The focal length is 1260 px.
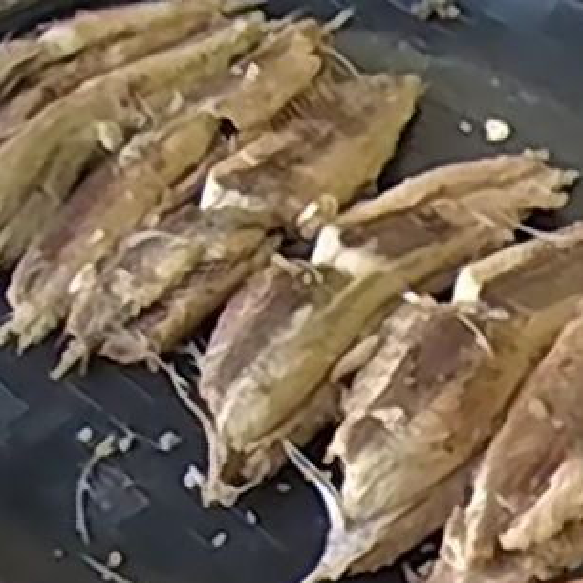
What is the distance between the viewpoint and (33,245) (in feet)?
1.489

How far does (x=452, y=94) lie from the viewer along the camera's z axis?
540 mm

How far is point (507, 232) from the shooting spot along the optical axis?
0.451m

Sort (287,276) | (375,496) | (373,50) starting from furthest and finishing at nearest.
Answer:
(373,50) → (287,276) → (375,496)

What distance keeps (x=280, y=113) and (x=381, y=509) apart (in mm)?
189

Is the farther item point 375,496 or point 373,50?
point 373,50

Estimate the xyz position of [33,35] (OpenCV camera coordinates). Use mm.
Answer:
(-107, -106, 517)

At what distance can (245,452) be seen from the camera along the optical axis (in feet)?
1.261

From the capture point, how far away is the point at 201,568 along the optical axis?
37.4cm

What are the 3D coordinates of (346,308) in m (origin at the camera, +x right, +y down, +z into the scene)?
(0.018, 0.006, 0.408)

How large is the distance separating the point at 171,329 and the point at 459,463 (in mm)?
114

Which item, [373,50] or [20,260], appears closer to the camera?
[20,260]

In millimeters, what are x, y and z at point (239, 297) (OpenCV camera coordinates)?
(-17, 2, 422)

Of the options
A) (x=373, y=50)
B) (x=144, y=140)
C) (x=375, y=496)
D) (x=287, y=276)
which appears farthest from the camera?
(x=373, y=50)

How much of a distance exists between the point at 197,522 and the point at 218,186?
130mm

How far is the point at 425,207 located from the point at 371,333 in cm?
6.4

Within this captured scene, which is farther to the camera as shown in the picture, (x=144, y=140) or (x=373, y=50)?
(x=373, y=50)

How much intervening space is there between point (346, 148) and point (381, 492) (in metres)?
0.166

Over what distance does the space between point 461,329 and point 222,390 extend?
0.076 meters

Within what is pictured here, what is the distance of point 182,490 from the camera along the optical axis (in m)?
0.395

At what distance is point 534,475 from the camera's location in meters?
0.348

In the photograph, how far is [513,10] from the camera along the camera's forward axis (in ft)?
1.833

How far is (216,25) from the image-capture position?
548 mm
